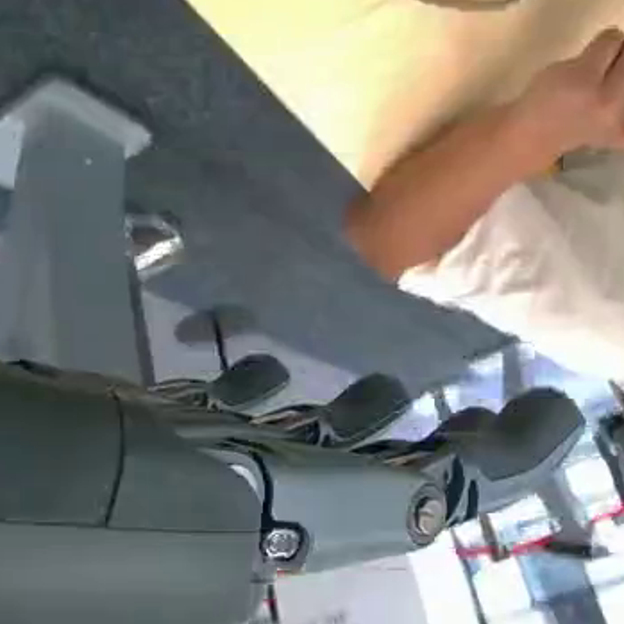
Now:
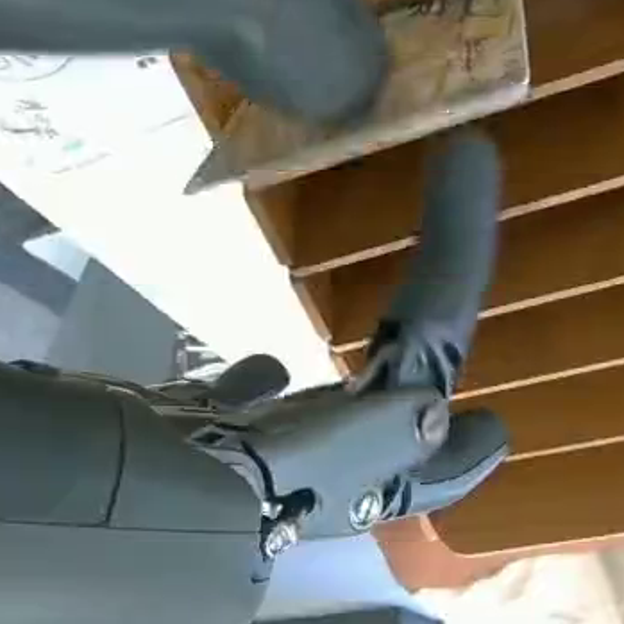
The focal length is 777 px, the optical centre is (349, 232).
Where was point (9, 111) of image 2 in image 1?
out of view
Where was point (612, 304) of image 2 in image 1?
out of view
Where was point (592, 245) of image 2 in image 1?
out of view
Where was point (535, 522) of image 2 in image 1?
out of view
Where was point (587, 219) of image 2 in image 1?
out of view
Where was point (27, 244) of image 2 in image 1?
out of view
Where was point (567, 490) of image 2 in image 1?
out of view
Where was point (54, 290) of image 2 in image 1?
out of view
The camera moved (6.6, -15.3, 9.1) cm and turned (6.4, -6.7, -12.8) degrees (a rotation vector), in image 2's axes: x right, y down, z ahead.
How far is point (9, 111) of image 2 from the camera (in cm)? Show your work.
Same point in image 1: out of view, so can't triangulate
Depth by eye ≈ 23.3 cm
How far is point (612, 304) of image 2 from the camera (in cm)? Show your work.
Same point in image 1: out of view, so can't triangulate
Depth by eye ≈ 20.3 cm
